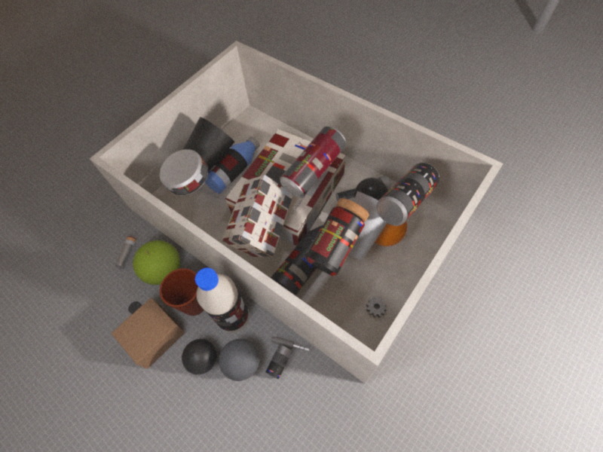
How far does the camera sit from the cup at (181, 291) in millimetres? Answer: roughly 709 millimeters
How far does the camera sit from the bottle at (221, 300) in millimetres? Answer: roughly 570 millimeters
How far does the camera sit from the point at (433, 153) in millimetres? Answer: roughly 705 millimeters
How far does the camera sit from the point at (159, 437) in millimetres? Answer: roughly 616 millimeters
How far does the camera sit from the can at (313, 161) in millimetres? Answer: roughly 659 millimeters
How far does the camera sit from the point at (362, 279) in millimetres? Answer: roughly 729 millimeters
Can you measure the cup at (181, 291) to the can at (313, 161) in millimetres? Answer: roughly 340 millimeters
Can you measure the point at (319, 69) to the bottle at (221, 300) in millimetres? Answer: roughly 725 millimeters
